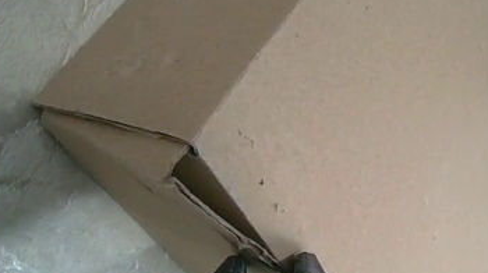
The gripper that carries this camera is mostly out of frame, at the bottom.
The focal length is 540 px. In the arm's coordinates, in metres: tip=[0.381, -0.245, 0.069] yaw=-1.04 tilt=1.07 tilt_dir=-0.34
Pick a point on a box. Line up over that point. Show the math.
Box: at (289, 94)
Going straight down, the gripper lands at: (271, 267)
Error right in the picture: about -0.003 m
Error up in the picture: about 0.048 m
Picture right, in the arm's axes = (cos(yaw), sin(yaw)) = (cos(-1.04), sin(-1.04)) = (0.506, -0.862)
Picture up, in the arm's axes = (-sin(yaw), cos(yaw)) = (0.862, 0.506)
Move = error right * picture right + error up * picture up = -0.003 * (0.506, -0.862) + 0.048 * (0.862, 0.506) = (0.040, 0.027) m
New position = tip + move = (0.381, -0.245) + (0.040, 0.027) = (0.421, -0.218) m
Distance to move = sqrt(0.040^2 + 0.027^2) = 0.048 m
Lined up before the move (within 0.02 m)? 0.048 >= 0.02, so no
